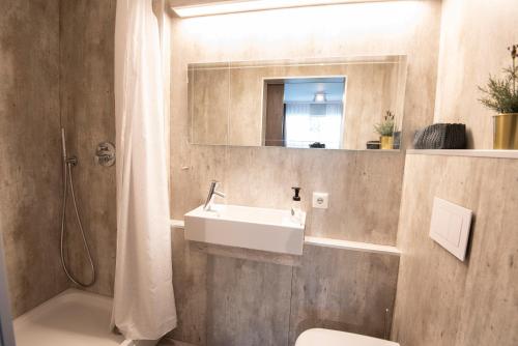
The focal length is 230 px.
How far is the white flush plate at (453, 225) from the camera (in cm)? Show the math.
Edges: (435, 197), (463, 261)
Real size: about 24.0 cm
Size in the image = sqrt((463 - 435)^2 + (261 - 197)^2) = 70 px
Distance from the camera = focal length * real size / size in the image = 230 * 24.0 / 70 = 78.9 cm
